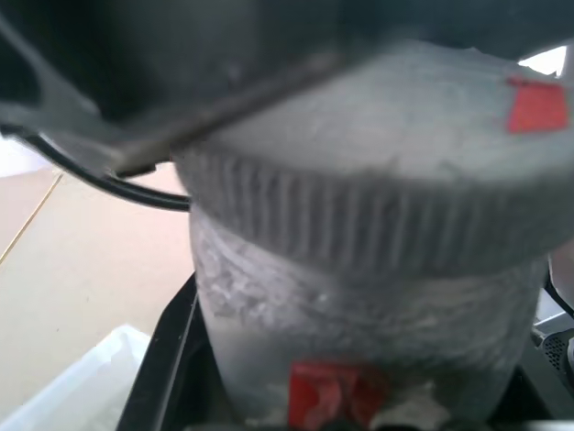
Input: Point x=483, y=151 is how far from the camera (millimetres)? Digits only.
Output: 45
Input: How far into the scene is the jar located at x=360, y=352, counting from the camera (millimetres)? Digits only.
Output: 58
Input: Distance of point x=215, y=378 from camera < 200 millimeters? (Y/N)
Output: Y
